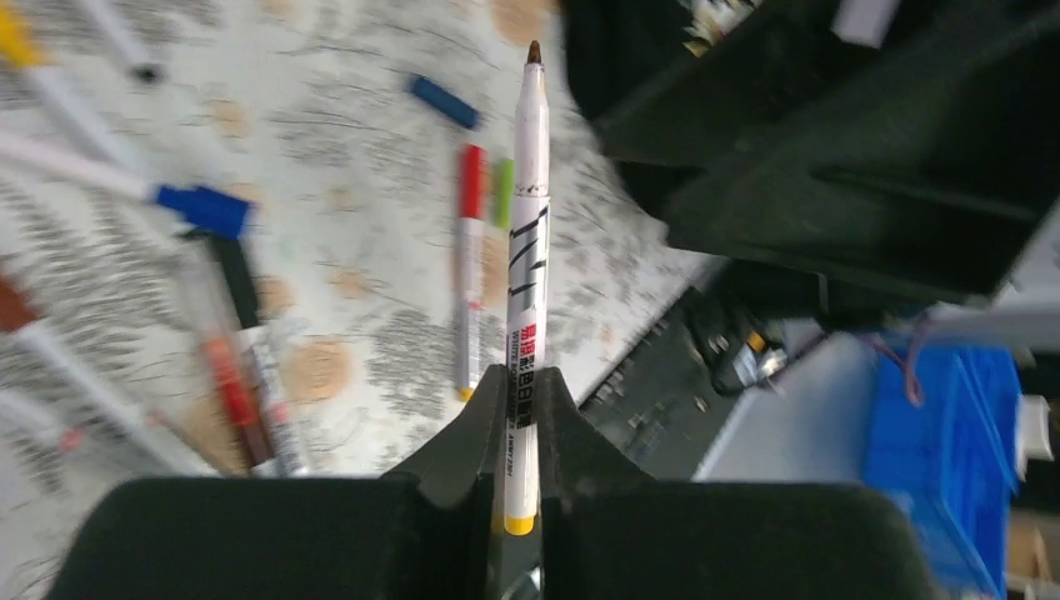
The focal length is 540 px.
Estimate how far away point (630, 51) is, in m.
0.358
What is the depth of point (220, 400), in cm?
21.7
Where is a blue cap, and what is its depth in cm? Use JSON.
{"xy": [215, 211], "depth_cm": 20.2}
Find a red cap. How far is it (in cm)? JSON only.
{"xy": [473, 186], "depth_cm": 29.8}
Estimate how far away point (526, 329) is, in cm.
12.5
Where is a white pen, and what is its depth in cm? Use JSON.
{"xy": [528, 238], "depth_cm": 12.3}
